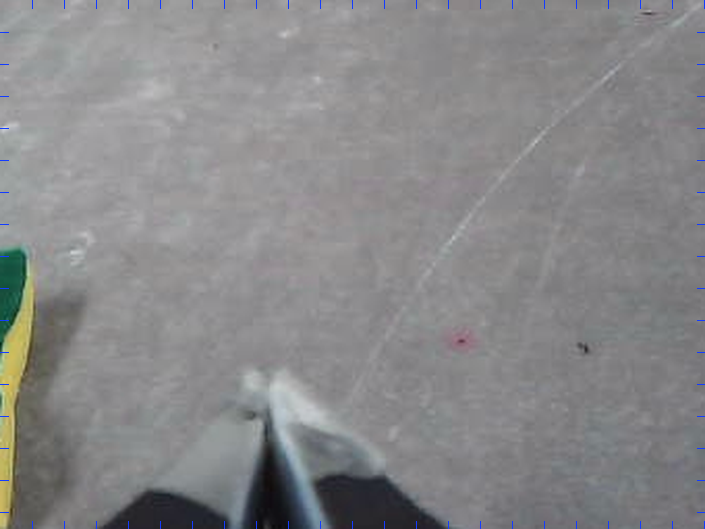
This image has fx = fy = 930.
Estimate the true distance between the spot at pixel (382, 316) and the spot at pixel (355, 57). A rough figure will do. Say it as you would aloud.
twenty centimetres
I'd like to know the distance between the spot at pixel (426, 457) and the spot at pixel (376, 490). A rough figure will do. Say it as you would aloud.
eighteen centimetres
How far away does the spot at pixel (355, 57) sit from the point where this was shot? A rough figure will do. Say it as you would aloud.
forty-eight centimetres
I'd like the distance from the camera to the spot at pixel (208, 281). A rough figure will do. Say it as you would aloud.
thirty-four centimetres
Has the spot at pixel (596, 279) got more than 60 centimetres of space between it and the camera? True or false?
false
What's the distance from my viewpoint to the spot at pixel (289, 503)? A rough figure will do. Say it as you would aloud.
ten centimetres
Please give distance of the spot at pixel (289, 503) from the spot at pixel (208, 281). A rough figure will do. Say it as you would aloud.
twenty-four centimetres
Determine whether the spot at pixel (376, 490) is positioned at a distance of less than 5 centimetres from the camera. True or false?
false
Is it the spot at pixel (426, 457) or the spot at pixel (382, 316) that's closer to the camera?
the spot at pixel (426, 457)
